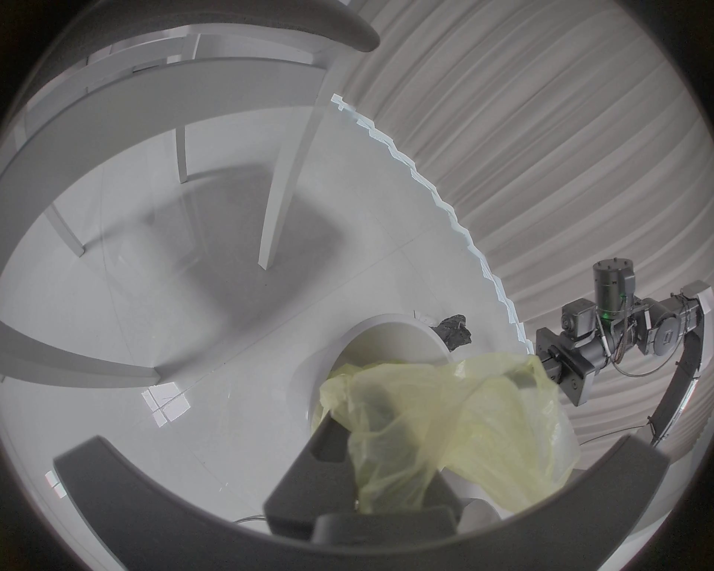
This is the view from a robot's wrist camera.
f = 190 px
Prompt: Measure the straight-line distance from the point at [418, 160] to the point at [340, 329].
a: 122.1 cm
b: 201.0 cm
Response: a: 122.1 cm

Prompt: Measure the straight-line distance from the point at [453, 210] to the point at [311, 184].
a: 96.1 cm
b: 43.8 cm
Response: a: 96.1 cm

Prompt: Measure the straight-line distance from the point at [337, 238] to the point at [444, 163].
a: 212.3 cm
b: 96.8 cm
Response: b: 96.8 cm

